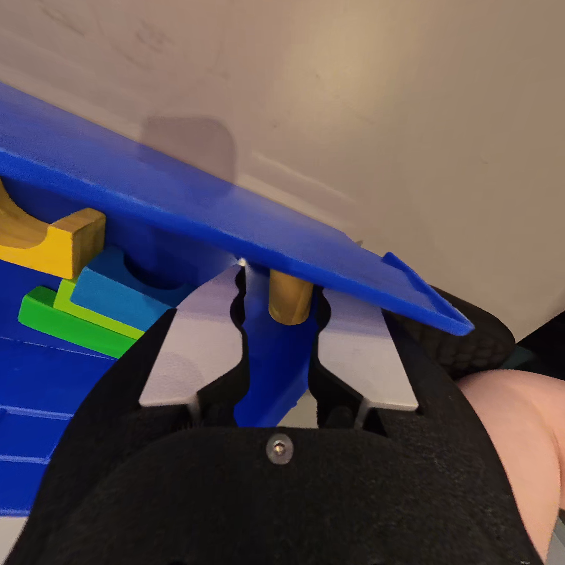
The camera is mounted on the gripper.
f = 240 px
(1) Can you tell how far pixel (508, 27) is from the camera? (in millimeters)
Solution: 108 mm
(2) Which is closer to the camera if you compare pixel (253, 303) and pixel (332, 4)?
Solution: Pixel (332, 4)
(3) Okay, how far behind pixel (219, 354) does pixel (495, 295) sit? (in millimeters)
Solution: 127 mm
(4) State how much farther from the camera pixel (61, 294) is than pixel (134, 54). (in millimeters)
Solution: 46 mm
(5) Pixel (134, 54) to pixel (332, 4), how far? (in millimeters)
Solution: 90 mm
